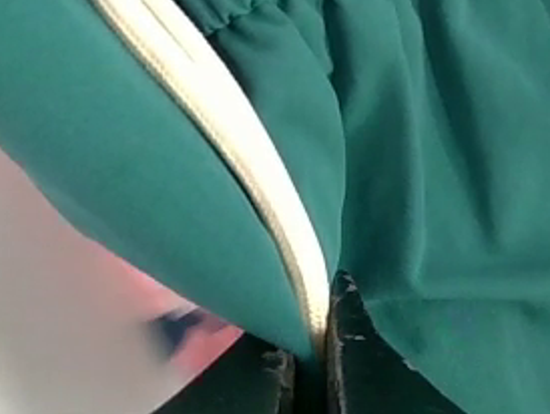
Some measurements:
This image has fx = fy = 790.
estimated depth of point <484, 45> (cm): 17.9
measured distance point <342, 362> to point <3, 260> (cm): 16.7
point <61, 81> camera distance (cm): 10.4
nearer the camera, point <3, 260> or point <450, 274>: point <450, 274>
point <382, 151> depth estimate (cm): 16.5
